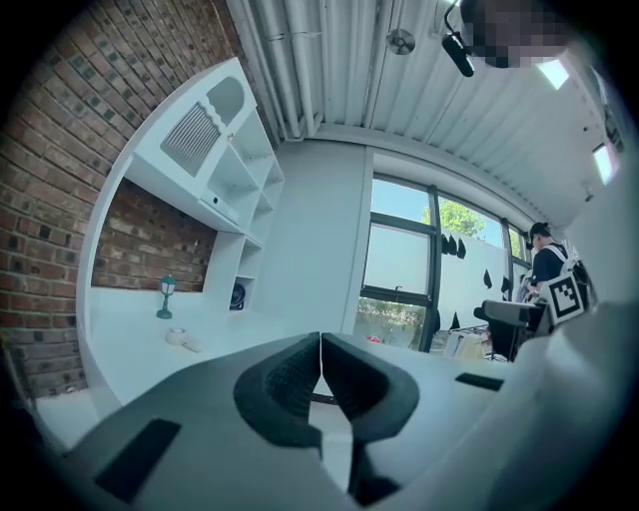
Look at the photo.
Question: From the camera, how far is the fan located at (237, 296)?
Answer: 94.4 centimetres

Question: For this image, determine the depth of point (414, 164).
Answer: 153.9 centimetres

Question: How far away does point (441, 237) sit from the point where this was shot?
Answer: 162.1 centimetres

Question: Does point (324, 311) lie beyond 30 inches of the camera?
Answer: yes

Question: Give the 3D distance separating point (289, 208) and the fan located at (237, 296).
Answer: 91.6 centimetres

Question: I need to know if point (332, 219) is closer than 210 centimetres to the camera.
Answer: yes

